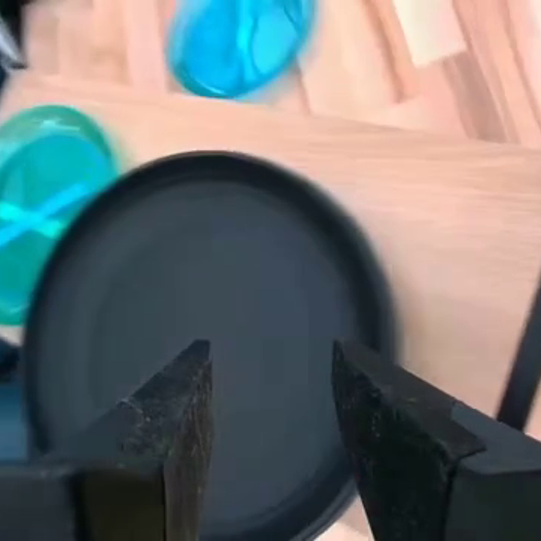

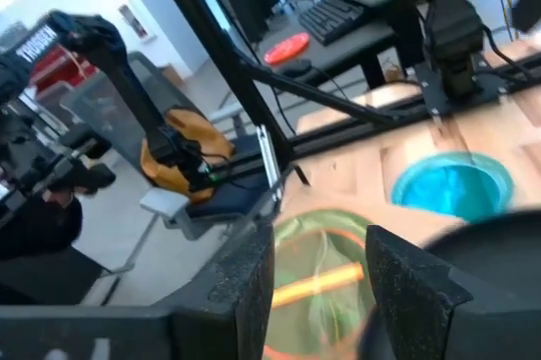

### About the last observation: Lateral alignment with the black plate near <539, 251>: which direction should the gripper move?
right

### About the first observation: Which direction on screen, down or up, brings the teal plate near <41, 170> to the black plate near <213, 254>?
down

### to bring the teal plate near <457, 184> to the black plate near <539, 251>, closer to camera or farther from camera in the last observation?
closer

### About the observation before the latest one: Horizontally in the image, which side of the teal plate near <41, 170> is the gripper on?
right

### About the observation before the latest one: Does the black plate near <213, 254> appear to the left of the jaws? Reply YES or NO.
YES

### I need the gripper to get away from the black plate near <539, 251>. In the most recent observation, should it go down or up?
up

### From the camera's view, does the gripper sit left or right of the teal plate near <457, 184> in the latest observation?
left

